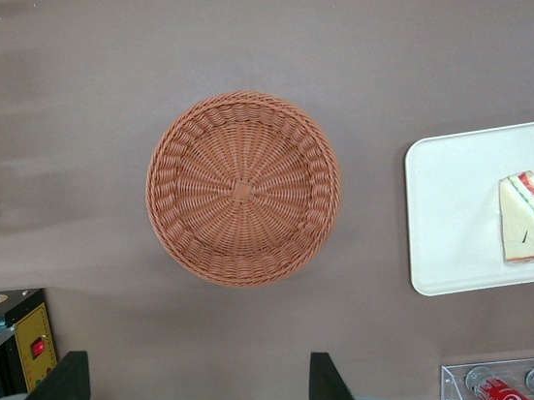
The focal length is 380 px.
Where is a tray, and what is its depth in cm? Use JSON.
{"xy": [455, 171], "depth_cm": 60.6}
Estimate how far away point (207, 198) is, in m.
0.611
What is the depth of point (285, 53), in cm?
57.5
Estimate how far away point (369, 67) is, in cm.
57.7
